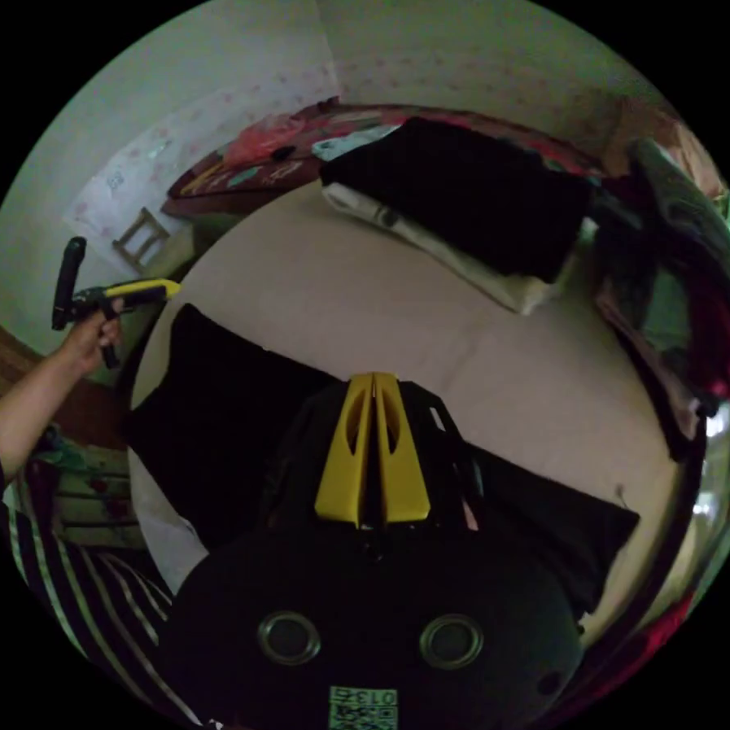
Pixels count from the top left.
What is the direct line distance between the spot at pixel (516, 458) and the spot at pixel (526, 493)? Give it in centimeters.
4.1 cm

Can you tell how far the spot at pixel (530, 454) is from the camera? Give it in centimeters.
19.7 cm

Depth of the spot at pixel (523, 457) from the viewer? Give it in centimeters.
19.8 cm

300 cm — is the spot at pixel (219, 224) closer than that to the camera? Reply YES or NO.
YES

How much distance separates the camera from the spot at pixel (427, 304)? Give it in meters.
0.282 m

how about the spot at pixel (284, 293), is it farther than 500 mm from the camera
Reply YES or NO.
NO

